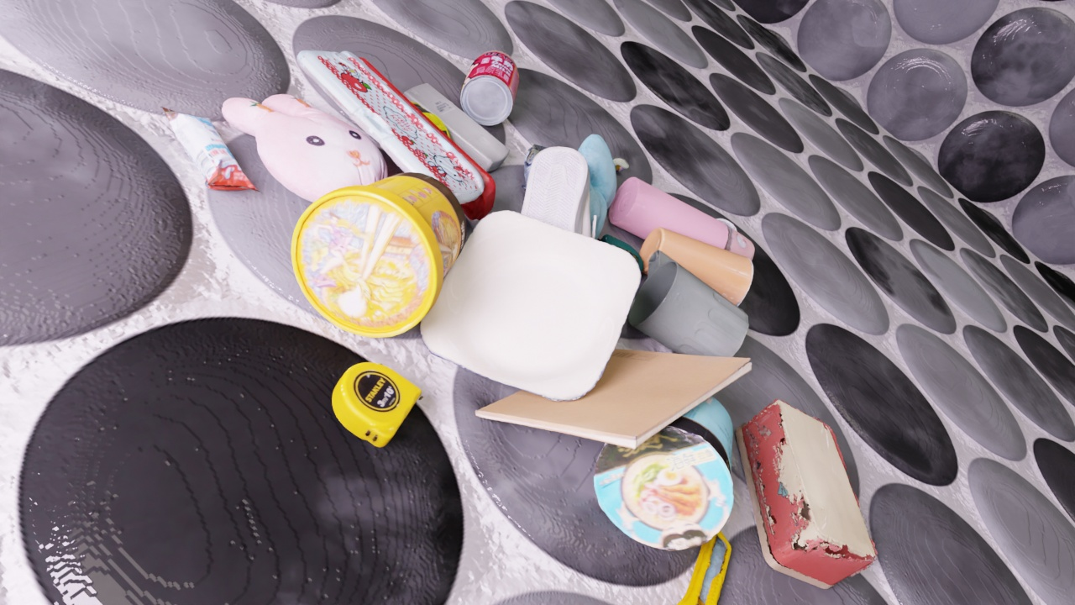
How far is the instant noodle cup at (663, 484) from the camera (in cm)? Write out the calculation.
Edges: (697, 406), (696, 547)
Real size parallel to the image plane ~ 12.0 cm
Size in pixels = sqrt((697 - 696)**2 + (547 - 406)**2) = 141 px
Focal length ~ 770 px
Distance from the camera = focal length * real size / size in pixels = 770 * 12.0 / 141 = 65.5 cm
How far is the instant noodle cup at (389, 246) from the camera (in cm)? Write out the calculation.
Edges: (291, 242), (464, 242)
Real size parallel to the image plane ~ 14.1 cm
Size in pixels = 464 - 291 = 173 px
Distance from the camera = focal length * real size / size in pixels = 770 * 14.1 / 173 = 62.8 cm
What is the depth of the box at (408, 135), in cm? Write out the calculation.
Edges: (310, 50), (486, 215)
Real size parallel to the image plane ~ 23.4 cm
Size in pixels = sqrt((486 - 310)**2 + (215 - 50)**2) = 241 px
Distance from the camera = focal length * real size / size in pixels = 770 * 23.4 / 241 = 74.8 cm
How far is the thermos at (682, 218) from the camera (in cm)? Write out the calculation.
Edges: (616, 195), (751, 259)
Real size parallel to the image plane ~ 19.5 cm
Size in pixels = sqrt((751 - 616)**2 + (259 - 195)**2) = 149 px
Distance from the camera = focal length * real size / size in pixels = 770 * 19.5 / 149 = 100.8 cm
